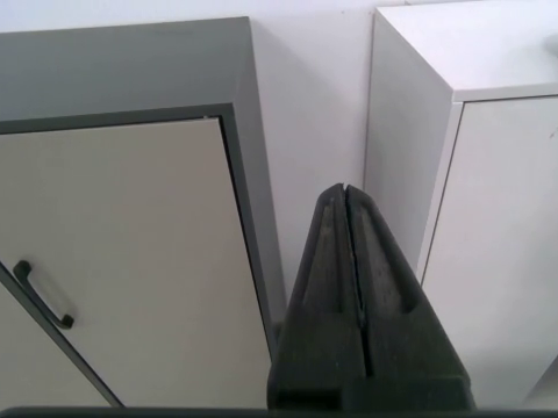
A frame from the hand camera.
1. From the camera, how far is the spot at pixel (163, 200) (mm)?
The camera depth at the spot at pixel (163, 200) is 360 millimetres.
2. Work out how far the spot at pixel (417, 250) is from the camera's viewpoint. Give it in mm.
The spot at pixel (417, 250) lies at roughly 413 millimetres from the camera.
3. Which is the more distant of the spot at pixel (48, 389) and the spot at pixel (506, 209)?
Of the spot at pixel (48, 389) and the spot at pixel (506, 209), the more distant from the viewpoint is the spot at pixel (48, 389).
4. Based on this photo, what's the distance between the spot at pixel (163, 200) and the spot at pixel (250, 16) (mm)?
The segment joining the spot at pixel (163, 200) and the spot at pixel (250, 16) has a length of 299 millimetres.
